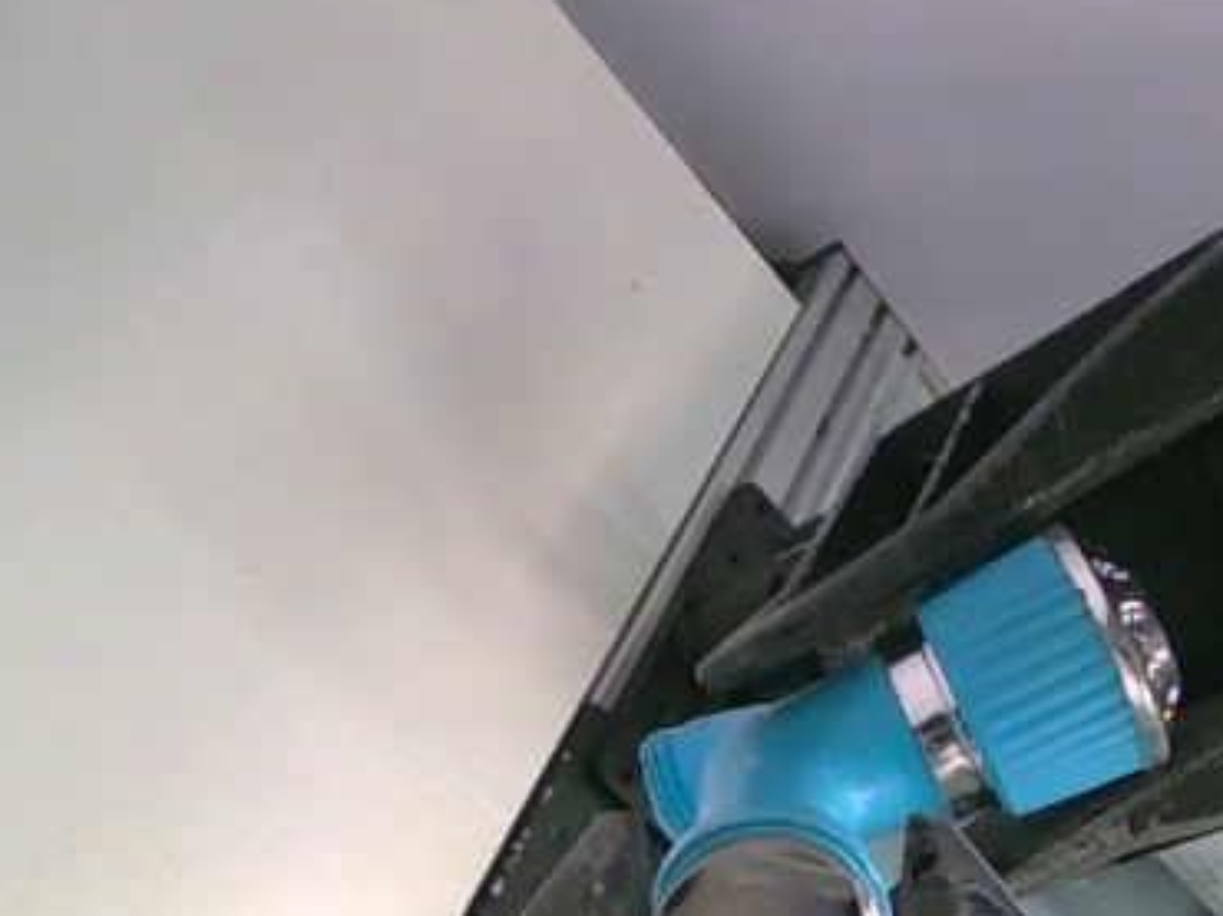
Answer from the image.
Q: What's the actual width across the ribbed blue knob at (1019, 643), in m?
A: Close to 0.022m.
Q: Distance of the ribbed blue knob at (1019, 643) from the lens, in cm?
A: Maybe 19.9cm.
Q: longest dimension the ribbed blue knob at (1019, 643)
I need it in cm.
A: Somewhere around 3.5cm.
